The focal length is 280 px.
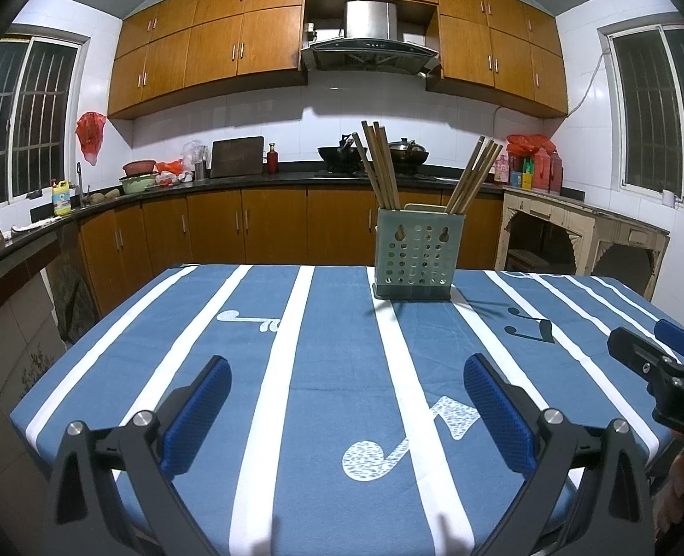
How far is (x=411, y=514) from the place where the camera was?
0.457 ft

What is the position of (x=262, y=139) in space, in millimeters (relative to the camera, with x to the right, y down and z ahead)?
(-598, -1029, 1873)

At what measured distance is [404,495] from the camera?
0.508 ft

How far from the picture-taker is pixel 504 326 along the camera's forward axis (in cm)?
36.4

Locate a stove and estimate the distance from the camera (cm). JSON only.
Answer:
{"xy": [343, 175], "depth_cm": 157.4}

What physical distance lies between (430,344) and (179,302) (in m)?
0.390

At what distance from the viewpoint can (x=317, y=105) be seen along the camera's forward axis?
1.805m

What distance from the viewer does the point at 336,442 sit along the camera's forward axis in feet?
0.664

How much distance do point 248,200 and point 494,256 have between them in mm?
1549

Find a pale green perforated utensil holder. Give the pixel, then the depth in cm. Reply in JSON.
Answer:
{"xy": [417, 255], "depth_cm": 42.2}

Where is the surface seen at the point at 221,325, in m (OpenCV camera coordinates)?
(-0.166, 0.065, 0.362)

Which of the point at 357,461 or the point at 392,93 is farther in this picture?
the point at 392,93

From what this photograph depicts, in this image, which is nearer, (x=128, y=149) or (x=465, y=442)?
(x=465, y=442)

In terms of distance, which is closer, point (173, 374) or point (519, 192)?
point (173, 374)

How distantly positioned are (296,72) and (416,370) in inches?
74.22

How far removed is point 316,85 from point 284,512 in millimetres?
2263

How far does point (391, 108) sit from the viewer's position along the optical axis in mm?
1803

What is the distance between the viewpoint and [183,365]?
0.275 metres

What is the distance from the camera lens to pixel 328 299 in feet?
1.465
